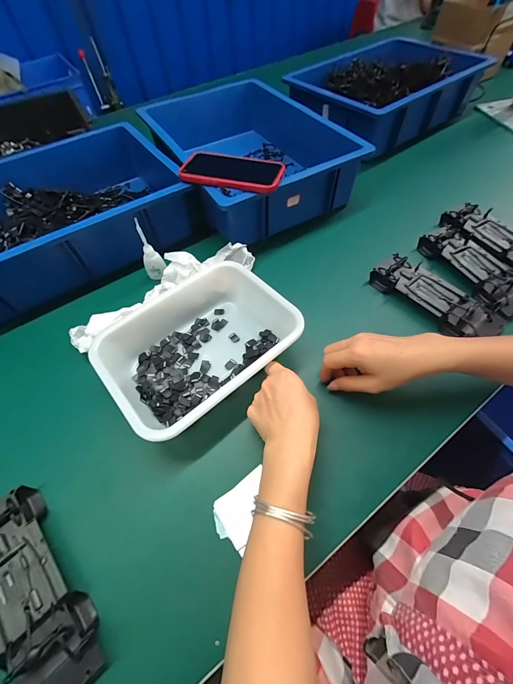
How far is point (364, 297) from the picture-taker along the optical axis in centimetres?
50.5

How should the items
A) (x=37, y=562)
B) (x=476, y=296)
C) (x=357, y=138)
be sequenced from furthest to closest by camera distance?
1. (x=357, y=138)
2. (x=476, y=296)
3. (x=37, y=562)

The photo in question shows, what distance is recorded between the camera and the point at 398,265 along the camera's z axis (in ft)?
1.630

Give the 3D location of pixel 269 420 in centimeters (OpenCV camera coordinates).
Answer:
(1.3, 8.3, 31.4)

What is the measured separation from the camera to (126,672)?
0.875ft

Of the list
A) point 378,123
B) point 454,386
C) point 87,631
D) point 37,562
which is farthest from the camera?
point 378,123

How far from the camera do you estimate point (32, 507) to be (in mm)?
336

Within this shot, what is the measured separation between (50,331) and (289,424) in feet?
1.495

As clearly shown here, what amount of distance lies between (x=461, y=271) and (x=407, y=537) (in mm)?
409

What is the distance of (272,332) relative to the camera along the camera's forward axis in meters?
0.456

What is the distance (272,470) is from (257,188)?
0.406 m

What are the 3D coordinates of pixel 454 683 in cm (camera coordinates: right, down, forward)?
(11.6, 20.0, 17.4)

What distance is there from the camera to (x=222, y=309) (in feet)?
1.599

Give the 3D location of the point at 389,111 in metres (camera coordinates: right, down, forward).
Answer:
(0.279, -0.486, 0.627)

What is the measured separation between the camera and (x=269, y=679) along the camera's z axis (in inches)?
7.66

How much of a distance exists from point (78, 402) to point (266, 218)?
477mm

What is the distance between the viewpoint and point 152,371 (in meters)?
0.426

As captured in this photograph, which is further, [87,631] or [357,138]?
[357,138]

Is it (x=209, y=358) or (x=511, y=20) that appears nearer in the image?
(x=209, y=358)

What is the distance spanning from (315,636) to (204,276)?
0.487 m

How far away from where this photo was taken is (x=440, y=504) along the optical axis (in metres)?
0.407

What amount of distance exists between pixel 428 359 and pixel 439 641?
0.765 feet
